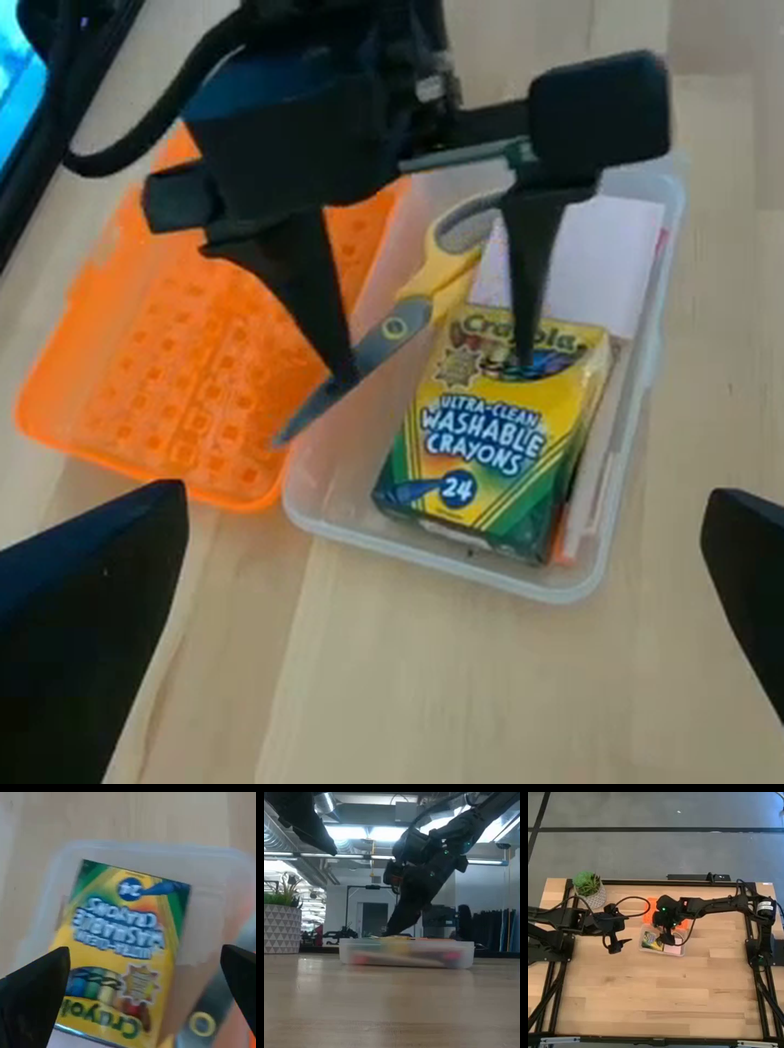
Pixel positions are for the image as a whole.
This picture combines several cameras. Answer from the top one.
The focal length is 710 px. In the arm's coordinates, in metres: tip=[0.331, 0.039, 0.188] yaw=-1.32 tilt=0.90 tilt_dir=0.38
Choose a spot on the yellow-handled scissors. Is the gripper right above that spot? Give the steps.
Yellow-handled scissors: pixel (410, 295)
Spot straight below the gripper: (493, 702)
Offset right in the picture ≈ -0.024 m
Offset up in the picture ≈ 0.173 m
Picture right, in the arm's axes = (cos(yaw), sin(yaw)) = (cos(-1.32), sin(-1.32)) = (0.248, -0.969)
Picture up, in the arm's axes = (-sin(yaw), cos(yaw)) = (0.969, 0.248)
Move = offset right · picture right + offset up · picture up = -0.024 · (0.248, -0.969) + 0.173 · (0.969, 0.248) = (0.162, 0.066) m
Goal = tip + move = (0.331, 0.039) + (0.162, 0.066) = (0.493, 0.105) m
Distance to move = √(0.162² + 0.066²) = 0.175 m
Lined up (within 0.02 m)? 0.175 ≥ 0.02, so no
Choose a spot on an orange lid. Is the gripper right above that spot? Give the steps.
Orange lid: pixel (170, 360)
Spot straight below the gripper: (493, 702)
Offset right in the picture ≈ -0.153 m
Offset up in the picture ≈ 0.167 m
Picture right, in the arm's axes = (cos(yaw), sin(yaw)) = (cos(-1.32), sin(-1.32)) = (0.248, -0.969)
Picture up, in the arm's axes = (-sin(yaw), cos(yaw)) = (0.969, 0.248)
Move = offset right · picture right + offset up · picture up = -0.153 · (0.248, -0.969) + 0.167 · (0.969, 0.248) = (0.124, 0.190) m
Goal = tip + move = (0.331, 0.039) + (0.124, 0.190) = (0.455, 0.229) m
Distance to move = √(0.124² + 0.190²) = 0.227 m
Lined up (within 0.02 m)? 0.227 ≥ 0.02, so no
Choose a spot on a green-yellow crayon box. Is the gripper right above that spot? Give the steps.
Green-yellow crayon box: pixel (490, 434)
Spot straight below the gripper: (493, 702)
Offset right in the picture ≈ 0.008 m
Offset up in the picture ≈ 0.095 m
Picture right, in the arm's axes = (cos(yaw), sin(yaw)) = (cos(-1.32), sin(-1.32)) = (0.248, -0.969)
Picture up, in the arm's axes = (-sin(yaw), cos(yaw)) = (0.969, 0.248)
Move = offset right · picture right + offset up · picture up = 0.008 · (0.248, -0.969) + 0.095 · (0.969, 0.248) = (0.094, 0.016) m
Goal = tip + move = (0.331, 0.039) + (0.094, 0.016) = (0.425, 0.055) m
Distance to move = √(0.094² + 0.016²) = 0.095 m
Lined up (within 0.02 m)? 0.095 ≥ 0.02, so no
